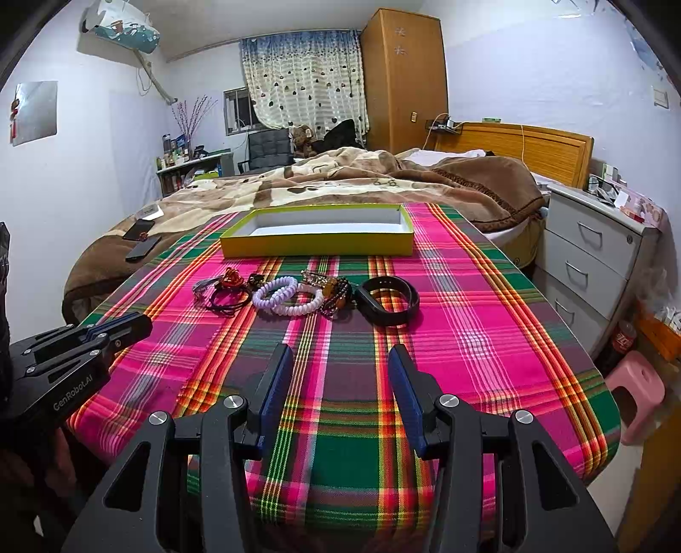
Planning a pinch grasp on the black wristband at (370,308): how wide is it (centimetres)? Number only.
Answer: 6
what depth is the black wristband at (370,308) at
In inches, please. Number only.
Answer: 9
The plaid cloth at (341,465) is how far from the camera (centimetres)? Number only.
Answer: 12
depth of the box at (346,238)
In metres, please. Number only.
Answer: 0.34
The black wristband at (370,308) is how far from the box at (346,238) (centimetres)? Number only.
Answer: 14
